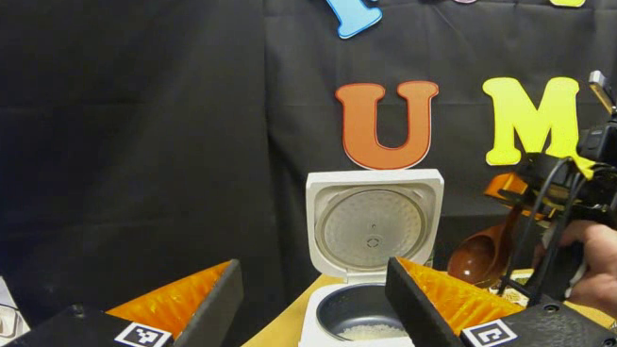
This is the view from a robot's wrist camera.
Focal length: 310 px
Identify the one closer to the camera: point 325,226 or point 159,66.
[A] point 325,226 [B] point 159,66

A

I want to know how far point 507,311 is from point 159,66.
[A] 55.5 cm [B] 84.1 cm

B

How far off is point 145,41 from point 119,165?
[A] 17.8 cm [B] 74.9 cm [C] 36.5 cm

C

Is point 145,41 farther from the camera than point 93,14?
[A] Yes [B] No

A

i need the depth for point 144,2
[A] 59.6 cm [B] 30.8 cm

A

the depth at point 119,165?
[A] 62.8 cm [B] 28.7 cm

A

